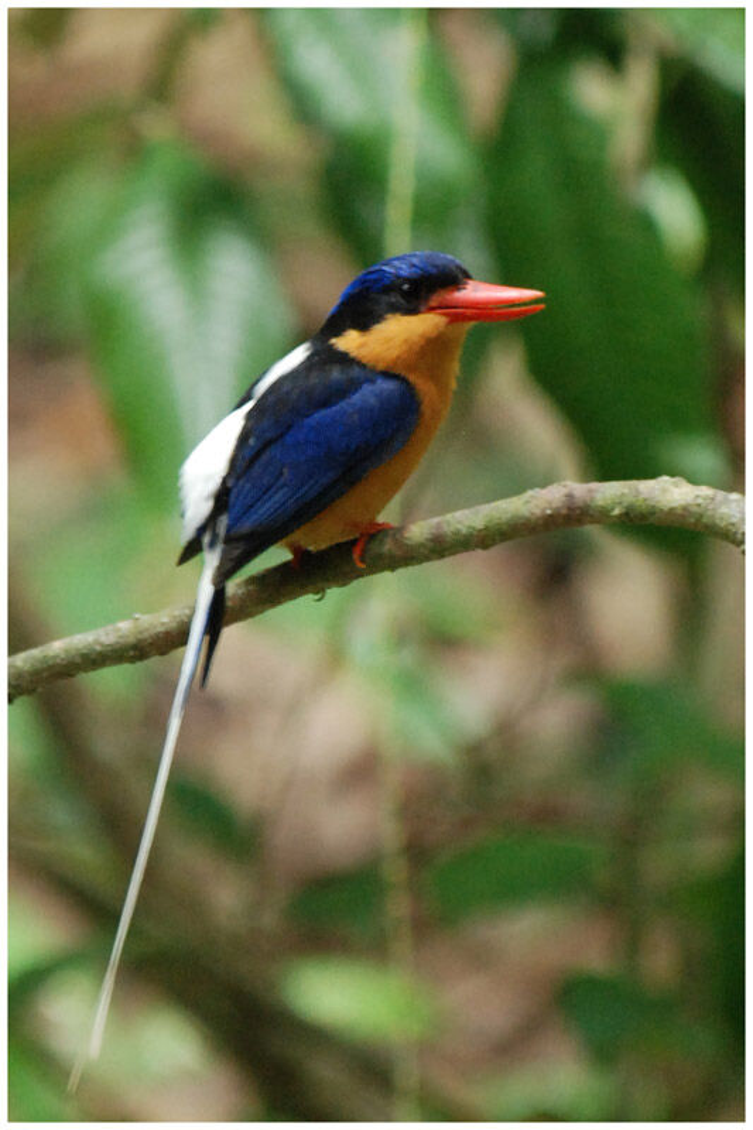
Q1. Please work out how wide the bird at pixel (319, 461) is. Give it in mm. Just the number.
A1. 56

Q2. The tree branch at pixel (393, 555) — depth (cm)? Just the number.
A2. 57.9

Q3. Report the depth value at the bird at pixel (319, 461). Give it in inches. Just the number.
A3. 24.8

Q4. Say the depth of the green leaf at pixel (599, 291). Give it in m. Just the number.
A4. 0.646

